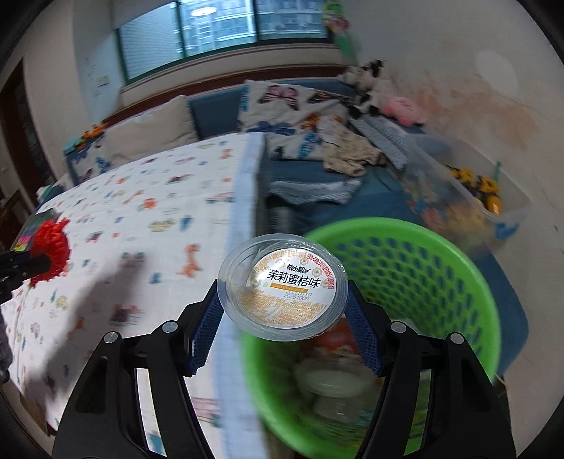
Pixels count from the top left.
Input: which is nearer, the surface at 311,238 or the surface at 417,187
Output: the surface at 311,238
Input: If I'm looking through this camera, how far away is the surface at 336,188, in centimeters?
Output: 79.0 cm
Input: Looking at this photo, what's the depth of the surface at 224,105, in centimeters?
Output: 105.4 cm
